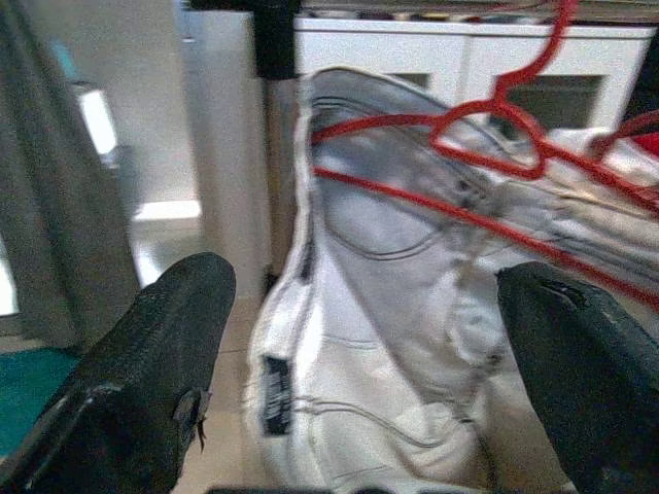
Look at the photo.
The camera depth at pixel (634, 391) is 6.1 centimeters.
Going straight from pixel (594, 347) to pixel (636, 266) covers 18.9 centimeters.
Pixel (153, 436) sits 6.6 centimeters from the camera.
The direct distance between pixel (153, 436) and pixel (634, 391) works out to 7.3 centimeters.
